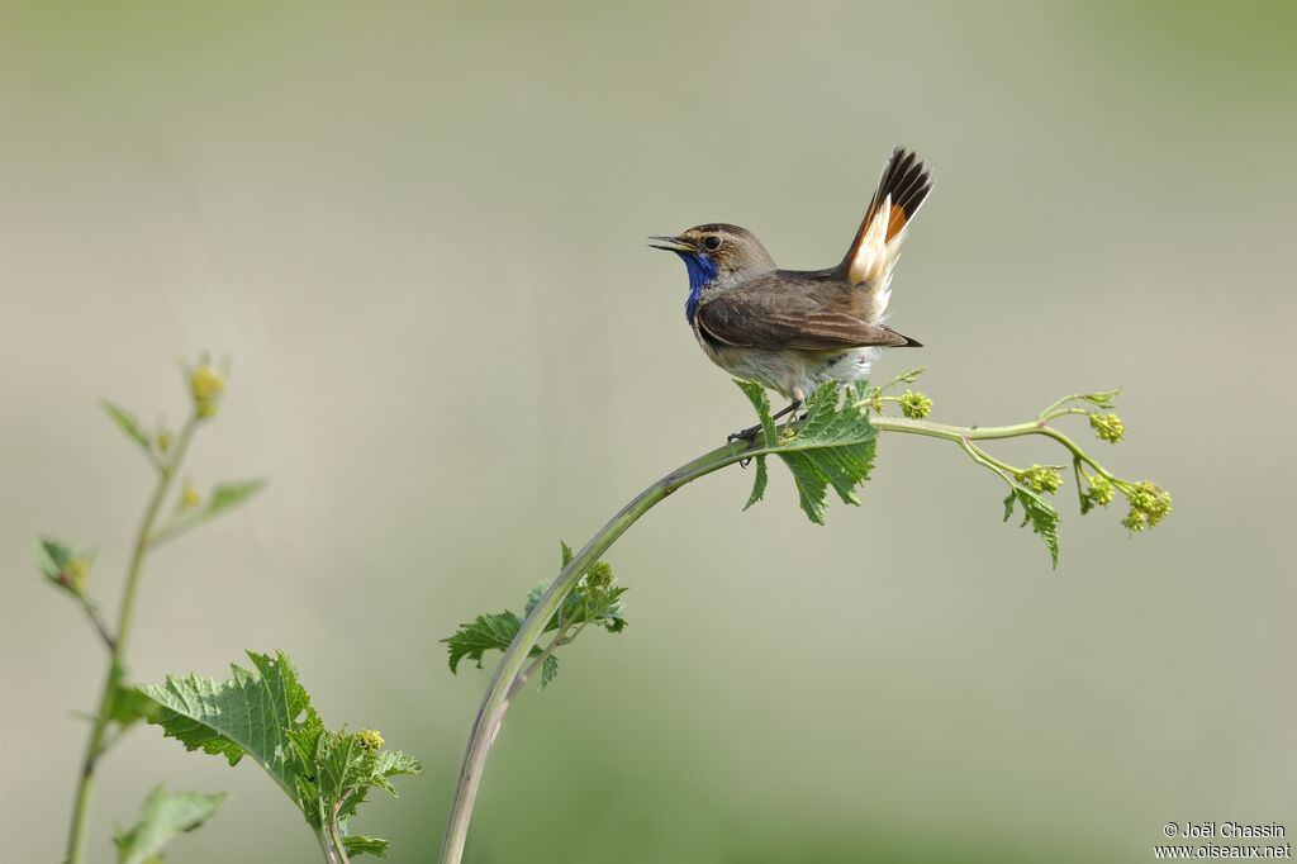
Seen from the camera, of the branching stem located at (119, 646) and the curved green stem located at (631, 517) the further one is the curved green stem.
